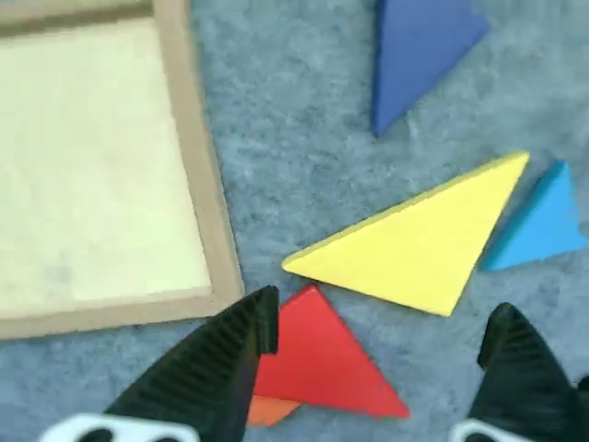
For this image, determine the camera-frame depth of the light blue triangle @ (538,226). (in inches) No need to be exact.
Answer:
6in
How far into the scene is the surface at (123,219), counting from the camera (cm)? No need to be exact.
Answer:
16cm
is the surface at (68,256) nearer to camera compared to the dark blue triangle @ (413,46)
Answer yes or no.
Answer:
No
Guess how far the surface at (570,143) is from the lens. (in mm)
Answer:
147mm
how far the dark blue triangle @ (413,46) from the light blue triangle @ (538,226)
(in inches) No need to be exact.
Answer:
3in
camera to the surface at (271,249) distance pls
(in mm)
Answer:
165mm
